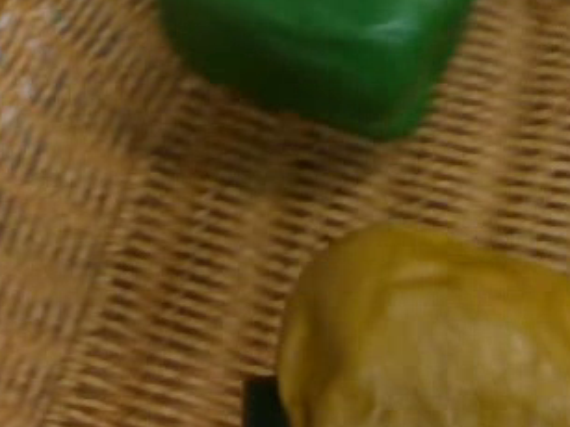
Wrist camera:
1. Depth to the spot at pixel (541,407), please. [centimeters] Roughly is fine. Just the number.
15
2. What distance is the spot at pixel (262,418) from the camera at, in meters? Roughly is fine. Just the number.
0.16
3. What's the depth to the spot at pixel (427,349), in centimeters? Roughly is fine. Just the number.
15
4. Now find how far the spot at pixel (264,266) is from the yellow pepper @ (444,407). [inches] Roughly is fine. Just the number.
7
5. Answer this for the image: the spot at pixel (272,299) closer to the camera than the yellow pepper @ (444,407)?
no
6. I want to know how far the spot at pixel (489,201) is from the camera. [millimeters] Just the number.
311
